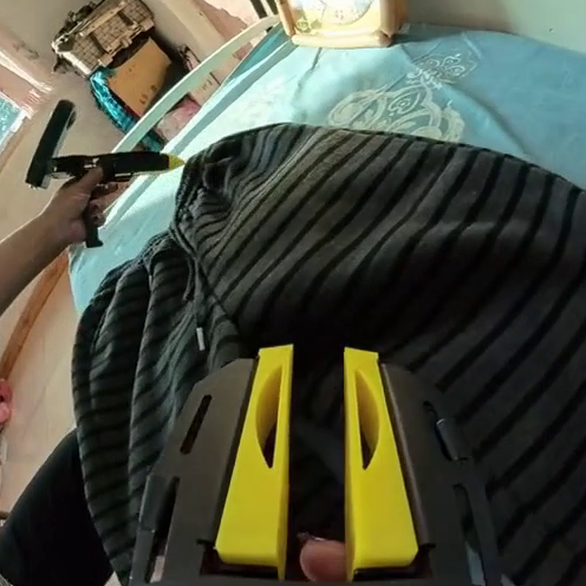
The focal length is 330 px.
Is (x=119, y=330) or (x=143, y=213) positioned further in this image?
(x=143, y=213)

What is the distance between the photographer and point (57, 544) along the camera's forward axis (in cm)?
28.2

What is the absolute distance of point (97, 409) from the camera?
0.960 ft

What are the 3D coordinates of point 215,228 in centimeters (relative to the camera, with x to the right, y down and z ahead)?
(-8.1, -6.9, 34.5)

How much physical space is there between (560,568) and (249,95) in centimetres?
79.3

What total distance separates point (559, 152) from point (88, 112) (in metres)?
2.641

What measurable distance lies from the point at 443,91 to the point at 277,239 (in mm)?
296

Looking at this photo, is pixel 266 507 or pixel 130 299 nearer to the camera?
pixel 266 507

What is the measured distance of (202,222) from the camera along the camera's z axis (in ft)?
1.200

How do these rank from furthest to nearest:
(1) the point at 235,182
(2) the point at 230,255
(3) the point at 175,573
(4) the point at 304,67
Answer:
(4) the point at 304,67
(1) the point at 235,182
(2) the point at 230,255
(3) the point at 175,573

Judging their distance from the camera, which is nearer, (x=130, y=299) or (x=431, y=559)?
(x=431, y=559)

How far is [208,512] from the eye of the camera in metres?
0.059

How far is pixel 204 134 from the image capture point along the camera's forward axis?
643mm

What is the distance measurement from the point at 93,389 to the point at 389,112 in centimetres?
46.0

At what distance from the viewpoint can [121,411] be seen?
0.292 metres

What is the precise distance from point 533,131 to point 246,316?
1.060 ft

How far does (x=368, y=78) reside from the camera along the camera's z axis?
0.442 meters

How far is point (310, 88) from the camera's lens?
50.9 centimetres

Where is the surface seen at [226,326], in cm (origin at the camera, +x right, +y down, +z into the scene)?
(-4.8, 2.3, 23.4)

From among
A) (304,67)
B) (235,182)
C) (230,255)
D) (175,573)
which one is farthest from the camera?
(304,67)

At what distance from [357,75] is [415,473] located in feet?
1.821

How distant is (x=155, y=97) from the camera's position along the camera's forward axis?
1703mm

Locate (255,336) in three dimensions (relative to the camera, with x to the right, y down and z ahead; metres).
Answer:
(-0.026, 0.029, 0.225)
